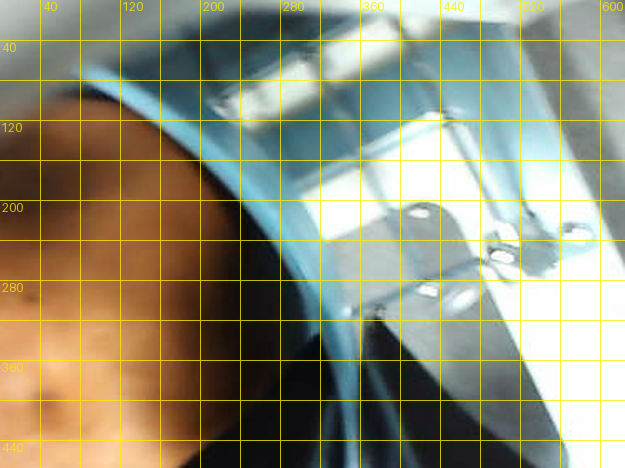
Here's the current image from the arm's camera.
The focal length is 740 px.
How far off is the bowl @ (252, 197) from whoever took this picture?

3.9 inches

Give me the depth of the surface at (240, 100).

8.2 inches

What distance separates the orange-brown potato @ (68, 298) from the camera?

4.2 inches

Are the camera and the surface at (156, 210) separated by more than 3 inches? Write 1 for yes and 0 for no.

1

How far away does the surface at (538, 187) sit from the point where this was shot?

8.9 inches

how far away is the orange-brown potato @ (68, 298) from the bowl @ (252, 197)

1.2 inches

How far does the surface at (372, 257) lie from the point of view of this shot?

9.9 inches

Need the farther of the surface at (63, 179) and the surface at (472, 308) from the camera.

The surface at (472, 308)

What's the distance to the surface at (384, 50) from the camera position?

7.6 inches

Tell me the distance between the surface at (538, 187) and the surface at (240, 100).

3.7 inches

